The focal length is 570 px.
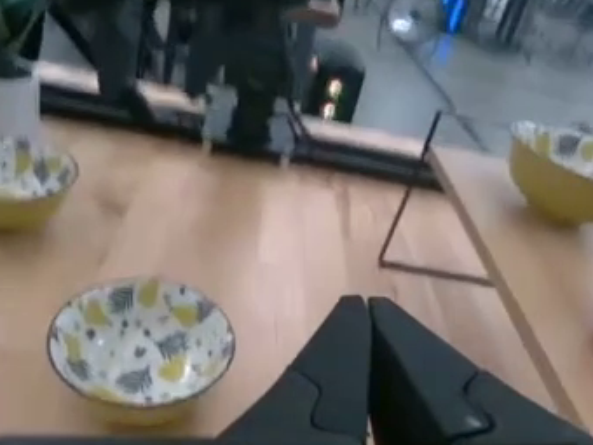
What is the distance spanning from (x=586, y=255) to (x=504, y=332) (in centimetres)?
18.7

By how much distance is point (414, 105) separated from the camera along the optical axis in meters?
3.535

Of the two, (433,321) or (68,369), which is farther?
(433,321)

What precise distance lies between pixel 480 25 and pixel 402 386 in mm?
5545

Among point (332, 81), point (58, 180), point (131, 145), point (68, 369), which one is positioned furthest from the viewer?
point (332, 81)

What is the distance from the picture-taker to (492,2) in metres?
4.997

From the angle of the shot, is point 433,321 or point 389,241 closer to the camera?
point 433,321

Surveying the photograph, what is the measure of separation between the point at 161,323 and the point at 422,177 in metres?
0.529

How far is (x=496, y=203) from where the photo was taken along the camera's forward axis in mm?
484

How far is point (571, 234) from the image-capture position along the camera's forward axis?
0.465m

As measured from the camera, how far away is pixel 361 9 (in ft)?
16.055

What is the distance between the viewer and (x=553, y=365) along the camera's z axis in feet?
1.034

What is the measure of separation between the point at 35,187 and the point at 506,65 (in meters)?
5.044

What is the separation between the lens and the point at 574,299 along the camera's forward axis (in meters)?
0.380

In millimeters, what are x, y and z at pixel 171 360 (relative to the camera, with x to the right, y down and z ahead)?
(-93, 103, 419)

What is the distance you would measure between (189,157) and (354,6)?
183.63 inches

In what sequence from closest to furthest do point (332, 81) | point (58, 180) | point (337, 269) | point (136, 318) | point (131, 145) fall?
1. point (136, 318)
2. point (58, 180)
3. point (337, 269)
4. point (131, 145)
5. point (332, 81)

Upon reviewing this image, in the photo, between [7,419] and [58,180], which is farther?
[58,180]

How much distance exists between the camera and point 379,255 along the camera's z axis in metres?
0.667

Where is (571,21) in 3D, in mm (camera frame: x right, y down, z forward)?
(2335, -1700, 4773)

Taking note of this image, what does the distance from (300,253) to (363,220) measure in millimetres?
127

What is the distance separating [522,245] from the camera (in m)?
0.430

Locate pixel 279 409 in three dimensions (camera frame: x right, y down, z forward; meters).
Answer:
(-0.002, 0.021, 0.063)
